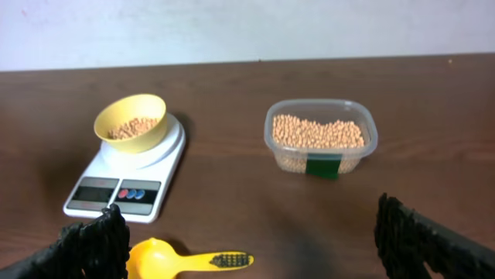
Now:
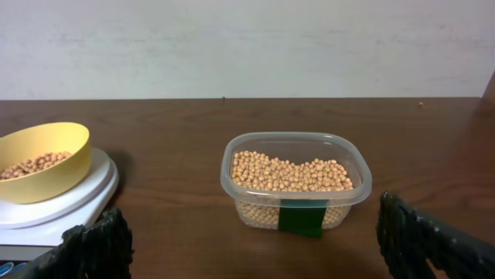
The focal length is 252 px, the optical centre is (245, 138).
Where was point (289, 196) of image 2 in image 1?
[314, 151]
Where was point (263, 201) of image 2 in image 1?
[295, 154]
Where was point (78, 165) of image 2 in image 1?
[161, 128]
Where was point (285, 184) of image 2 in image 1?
[312, 141]
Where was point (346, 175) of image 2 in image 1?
[360, 134]
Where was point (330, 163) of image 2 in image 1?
[349, 124]
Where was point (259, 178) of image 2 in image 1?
[292, 137]
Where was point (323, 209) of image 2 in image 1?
[339, 161]
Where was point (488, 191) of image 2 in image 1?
[486, 146]
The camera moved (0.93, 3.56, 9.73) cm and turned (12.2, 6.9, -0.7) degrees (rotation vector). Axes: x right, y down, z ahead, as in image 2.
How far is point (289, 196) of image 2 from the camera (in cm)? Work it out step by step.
Match in image 1: (314, 151)
Lens distortion: small
Without the rotation = (314, 151) rotated by (-12.2, -6.9, 0.7) degrees = (283, 206)
Disparity in y = 206 − 196 = 10 px
Pixels from centre = 206 − 138 = 68 px
Depth = (focal length × move down − pixels from centre × move ahead) / disparity = (252 × 3.56 − 68 × 9.73) / 10 = (897.12 − 661.64) / 10 = 235.48 / 10 = 23.5 cm
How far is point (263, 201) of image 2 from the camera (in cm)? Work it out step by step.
Match in image 1: (295, 154)
Lens distortion: small
Without the rotation = (295, 154) rotated by (-12.2, -6.9, 0.7) degrees = (265, 209)
Disparity in y = 209 − 201 = 8 px, too small to triangulate
Depth ≈ 24.1 cm
